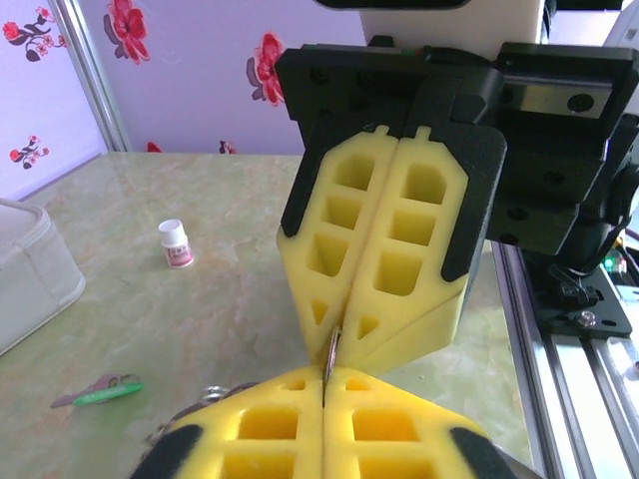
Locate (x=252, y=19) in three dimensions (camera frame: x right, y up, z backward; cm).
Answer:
(-11.2, 36.4, -64.5)

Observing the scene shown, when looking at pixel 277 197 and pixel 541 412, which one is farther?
pixel 277 197

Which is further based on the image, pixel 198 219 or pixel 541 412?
pixel 198 219

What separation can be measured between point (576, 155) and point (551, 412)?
23.8 centimetres

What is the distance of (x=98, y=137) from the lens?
0.794 m

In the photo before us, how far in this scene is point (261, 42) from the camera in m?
0.662

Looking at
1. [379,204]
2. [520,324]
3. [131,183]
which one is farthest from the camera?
[131,183]

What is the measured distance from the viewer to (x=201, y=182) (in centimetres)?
64.0

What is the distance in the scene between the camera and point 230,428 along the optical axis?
0.065m

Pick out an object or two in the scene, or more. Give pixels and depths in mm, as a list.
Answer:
- key (105, 392): 302 mm

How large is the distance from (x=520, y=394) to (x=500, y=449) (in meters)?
0.053

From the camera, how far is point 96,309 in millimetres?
402

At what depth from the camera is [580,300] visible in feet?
1.133

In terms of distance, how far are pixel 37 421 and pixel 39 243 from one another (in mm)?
160

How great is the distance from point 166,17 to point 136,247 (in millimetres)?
438

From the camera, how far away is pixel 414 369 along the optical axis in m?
0.315

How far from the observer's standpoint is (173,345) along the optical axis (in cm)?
35.3

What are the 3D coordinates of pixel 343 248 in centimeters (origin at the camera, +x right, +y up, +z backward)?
(0.6, -0.3, -10.4)
